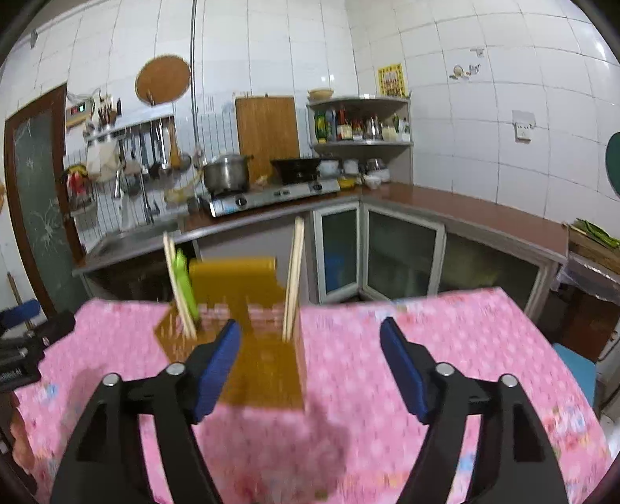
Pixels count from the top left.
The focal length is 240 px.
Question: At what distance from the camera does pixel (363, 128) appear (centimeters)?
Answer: 155.9

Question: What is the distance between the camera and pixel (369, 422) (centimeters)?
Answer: 22.5

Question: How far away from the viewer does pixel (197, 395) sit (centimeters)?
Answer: 6.0

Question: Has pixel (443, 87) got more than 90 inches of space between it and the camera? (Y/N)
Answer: N.

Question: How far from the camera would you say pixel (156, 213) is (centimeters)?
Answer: 119.0

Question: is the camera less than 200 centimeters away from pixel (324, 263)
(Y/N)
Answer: Y.

